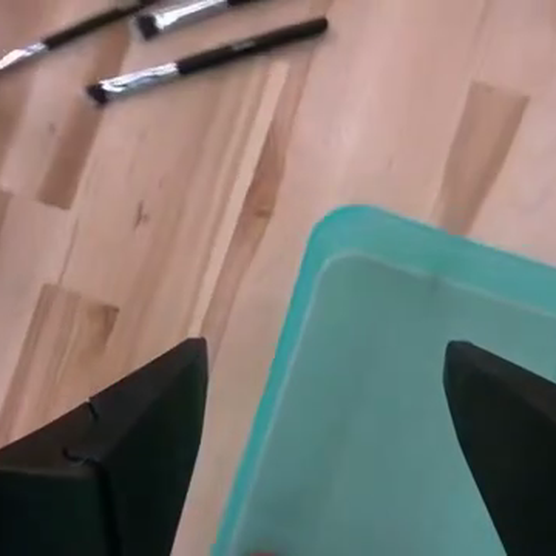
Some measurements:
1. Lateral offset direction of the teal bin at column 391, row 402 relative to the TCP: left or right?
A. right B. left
A
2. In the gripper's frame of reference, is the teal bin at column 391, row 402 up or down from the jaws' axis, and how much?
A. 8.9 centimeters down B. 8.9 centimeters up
A
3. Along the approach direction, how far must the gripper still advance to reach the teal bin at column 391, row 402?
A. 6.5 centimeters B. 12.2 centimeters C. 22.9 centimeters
B
